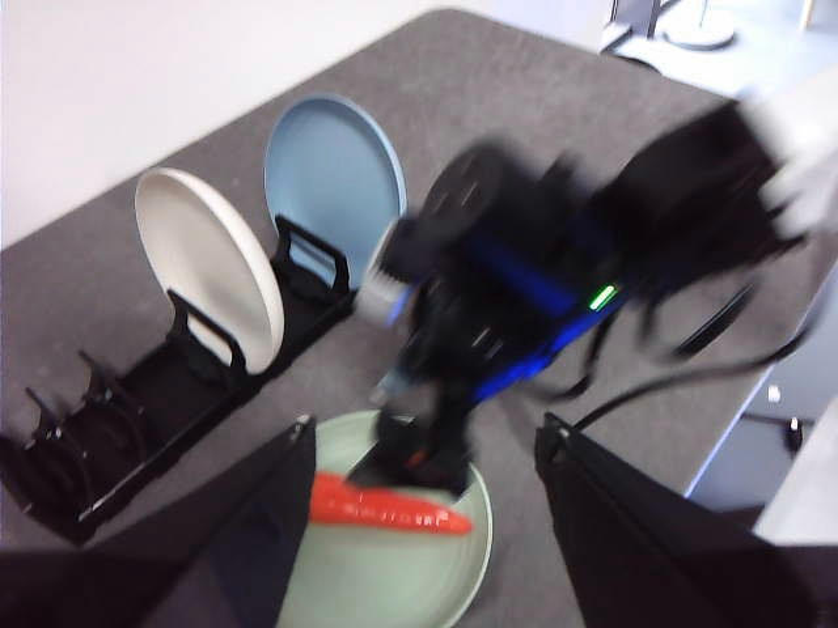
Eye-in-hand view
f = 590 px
how far ahead along the gripper direction is the green plate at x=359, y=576

26.2cm

how far ahead along the gripper direction is the carrot

28.5cm

How do I reposition the tool tip sideways and up or down so it's aimed at the green plate?

left: 5.5cm; down: 28.5cm

Left or right: where is the carrot relative to the jaws?

left

According to the camera on the gripper, do we move up or down to point at the carrot?

down

